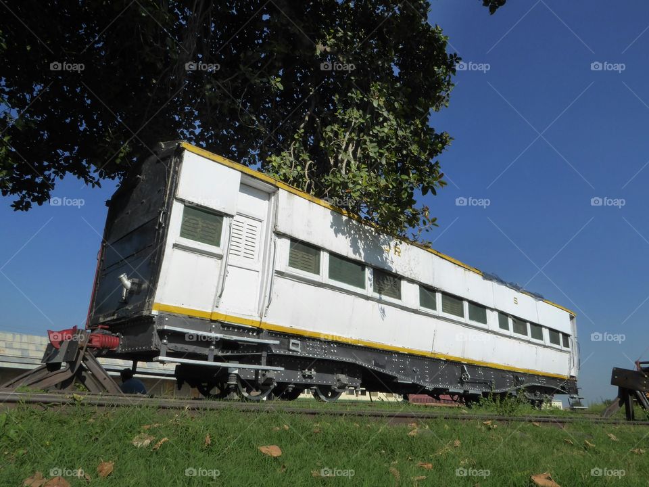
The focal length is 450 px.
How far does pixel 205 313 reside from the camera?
244 inches

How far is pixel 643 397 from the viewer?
8164 millimetres

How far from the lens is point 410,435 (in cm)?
442

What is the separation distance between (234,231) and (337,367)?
9.66 ft

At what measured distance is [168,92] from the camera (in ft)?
34.7

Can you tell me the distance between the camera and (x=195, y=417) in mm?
4043

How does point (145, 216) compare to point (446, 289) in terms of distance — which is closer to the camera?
point (145, 216)

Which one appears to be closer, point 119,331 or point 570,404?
point 119,331

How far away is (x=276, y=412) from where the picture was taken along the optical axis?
459 cm

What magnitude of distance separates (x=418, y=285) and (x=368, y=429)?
17.9 feet

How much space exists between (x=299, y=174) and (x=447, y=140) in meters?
4.69

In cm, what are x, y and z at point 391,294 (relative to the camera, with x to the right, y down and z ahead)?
(132, 101, 891)

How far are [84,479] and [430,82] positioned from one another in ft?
42.4

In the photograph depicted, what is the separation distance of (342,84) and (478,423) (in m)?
9.29

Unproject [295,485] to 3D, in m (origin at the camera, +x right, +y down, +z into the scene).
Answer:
(-0.19, 1.58, 2.93)

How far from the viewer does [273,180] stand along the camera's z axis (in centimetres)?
729

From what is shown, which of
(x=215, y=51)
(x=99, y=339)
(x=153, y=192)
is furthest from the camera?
(x=215, y=51)

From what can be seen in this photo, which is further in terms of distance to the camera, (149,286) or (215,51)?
(215,51)

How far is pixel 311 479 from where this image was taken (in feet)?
10.2

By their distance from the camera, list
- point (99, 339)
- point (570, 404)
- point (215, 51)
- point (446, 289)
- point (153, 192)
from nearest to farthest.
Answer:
1. point (99, 339)
2. point (153, 192)
3. point (446, 289)
4. point (215, 51)
5. point (570, 404)

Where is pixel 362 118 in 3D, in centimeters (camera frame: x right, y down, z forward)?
(92, -309, 1107)

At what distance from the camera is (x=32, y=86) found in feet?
32.2

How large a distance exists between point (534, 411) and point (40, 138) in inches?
482
